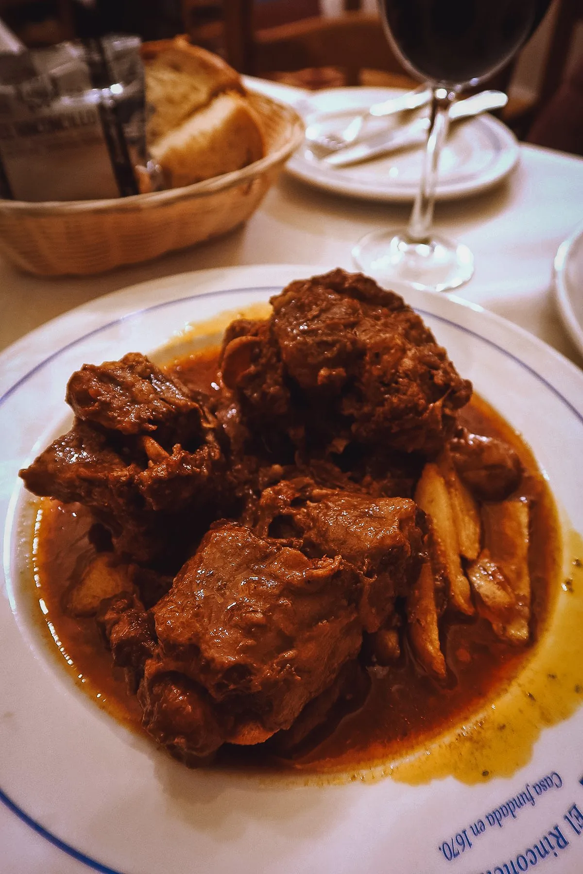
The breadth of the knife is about 18 mm.
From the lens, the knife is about 671 mm away.
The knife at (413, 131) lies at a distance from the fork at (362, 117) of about 47 mm.
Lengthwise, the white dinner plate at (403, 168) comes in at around 174 mm.
